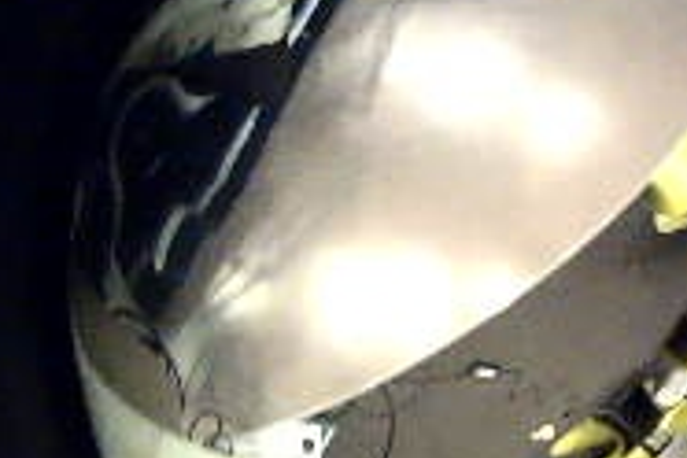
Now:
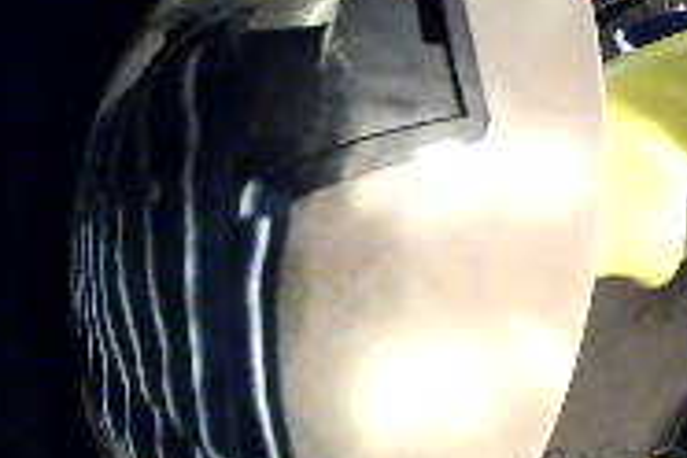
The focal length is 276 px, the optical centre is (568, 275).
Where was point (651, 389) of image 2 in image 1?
[614, 344]
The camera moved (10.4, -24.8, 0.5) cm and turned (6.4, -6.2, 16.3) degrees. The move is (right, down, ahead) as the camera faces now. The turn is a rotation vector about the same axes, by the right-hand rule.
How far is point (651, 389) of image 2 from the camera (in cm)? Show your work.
In image 1: (614, 344)
Lens distortion: too large to triangulate
Estimated depth: about 185.6 cm
